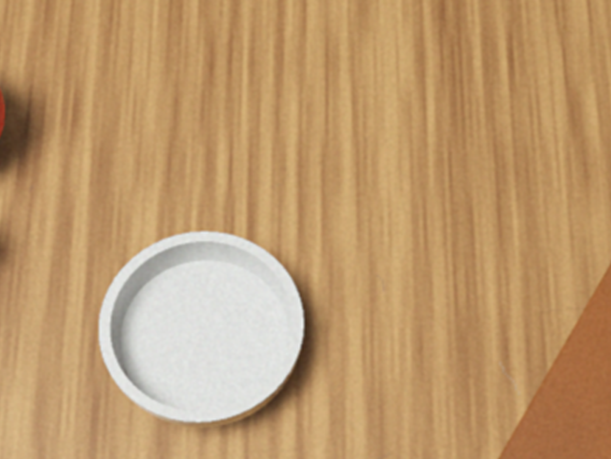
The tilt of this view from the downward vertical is 27°.
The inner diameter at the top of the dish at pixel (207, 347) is 5.8 centimetres.
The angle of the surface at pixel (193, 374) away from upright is 90°.
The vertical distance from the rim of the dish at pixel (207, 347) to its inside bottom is 1.2 centimetres.
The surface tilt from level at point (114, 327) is 78°.
